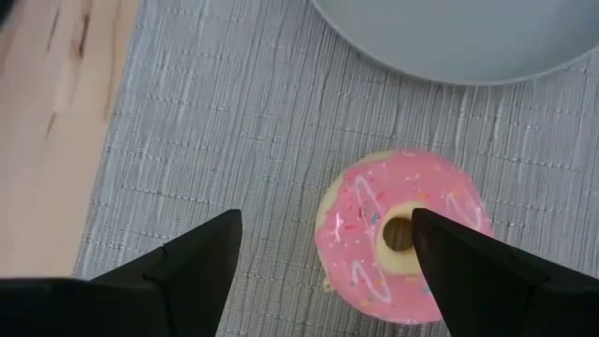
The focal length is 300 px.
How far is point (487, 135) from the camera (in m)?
0.16
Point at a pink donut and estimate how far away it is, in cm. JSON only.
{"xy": [374, 245], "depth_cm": 13.5}
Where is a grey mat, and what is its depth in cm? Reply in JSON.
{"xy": [235, 123], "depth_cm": 16.9}
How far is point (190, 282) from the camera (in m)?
0.07
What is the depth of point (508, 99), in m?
0.16
